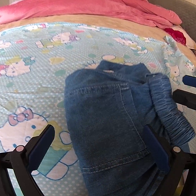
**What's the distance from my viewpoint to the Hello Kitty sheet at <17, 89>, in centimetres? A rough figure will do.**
16

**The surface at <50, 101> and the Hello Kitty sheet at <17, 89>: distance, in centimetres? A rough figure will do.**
8

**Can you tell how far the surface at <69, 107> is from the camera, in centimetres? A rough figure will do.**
13

